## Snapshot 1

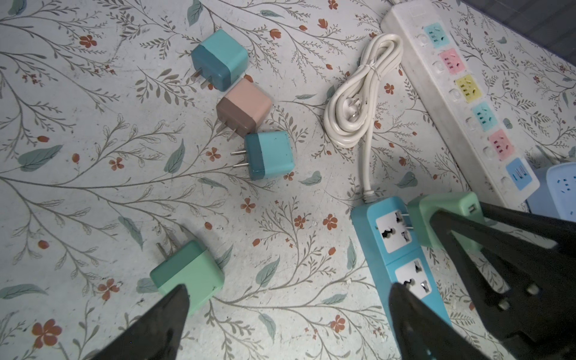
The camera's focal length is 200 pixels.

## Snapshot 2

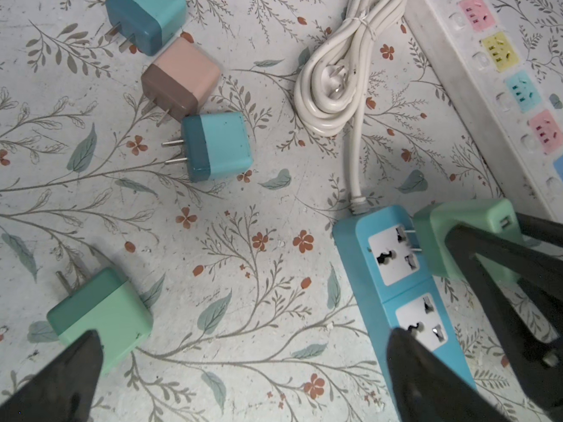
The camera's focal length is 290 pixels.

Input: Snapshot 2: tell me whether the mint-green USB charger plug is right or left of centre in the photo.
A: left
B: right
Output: B
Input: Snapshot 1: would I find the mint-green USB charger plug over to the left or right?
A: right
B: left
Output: A
